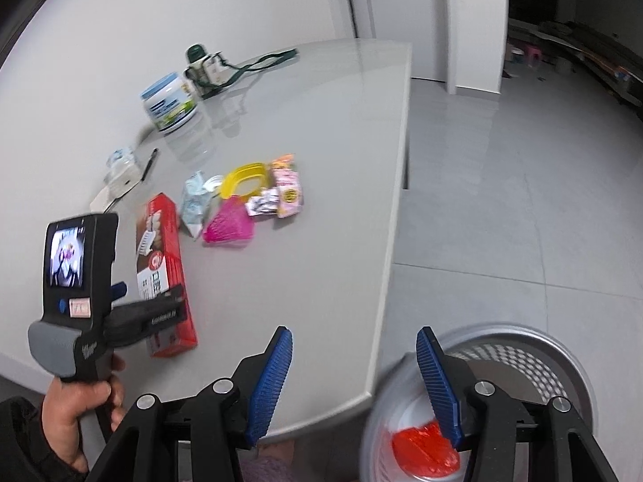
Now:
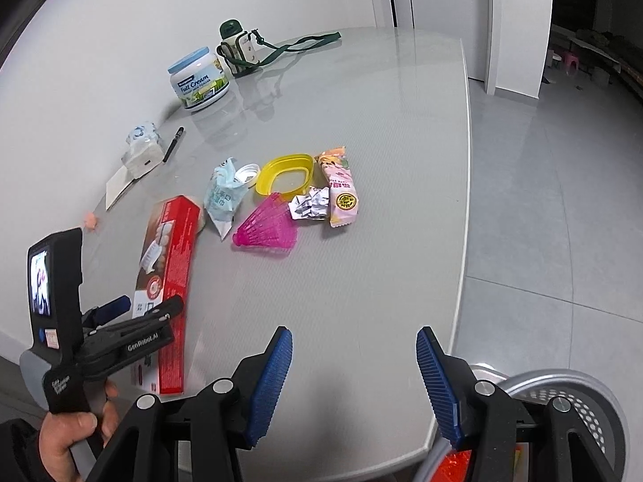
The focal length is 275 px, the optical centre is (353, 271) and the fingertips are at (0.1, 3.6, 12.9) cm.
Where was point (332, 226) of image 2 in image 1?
[280, 217]
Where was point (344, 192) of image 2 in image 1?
[289, 188]
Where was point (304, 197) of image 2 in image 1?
[258, 197]
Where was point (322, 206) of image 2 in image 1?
[272, 202]
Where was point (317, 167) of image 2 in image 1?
[269, 172]
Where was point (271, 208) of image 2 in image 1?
[233, 209]
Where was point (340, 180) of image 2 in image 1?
[287, 180]
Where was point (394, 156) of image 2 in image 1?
[335, 156]
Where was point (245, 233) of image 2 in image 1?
[213, 231]
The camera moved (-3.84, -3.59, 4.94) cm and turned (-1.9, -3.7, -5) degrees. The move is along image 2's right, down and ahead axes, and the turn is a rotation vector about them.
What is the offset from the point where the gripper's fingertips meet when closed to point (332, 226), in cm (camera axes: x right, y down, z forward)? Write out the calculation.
In image 1: (280, 217)
Lens distortion: too large to triangulate
Depth by eye ≈ 25.7 cm
Right of the camera ≈ -2.1 cm
Down from the camera ≈ -4.3 cm
From the fingertips = (right, down, depth) - fingertips = (-2.1, -4.3, 25.7) - (0.1, 3.6, 12.9) = (-2.2, -7.9, 12.8) cm
Between the fingers? no
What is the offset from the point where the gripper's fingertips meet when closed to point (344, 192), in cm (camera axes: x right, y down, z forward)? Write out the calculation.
In image 1: (289, 188)
Lens distortion: too large to triangulate
Depth by eye ≈ 26.0 cm
Right of the camera ≈ -0.9 cm
Down from the camera ≈ -7.7 cm
From the fingertips = (right, down, depth) - fingertips = (-0.9, -7.7, 26.0) - (0.1, 3.6, 12.9) = (-1.0, -11.3, 13.1) cm
Between the fingers? no
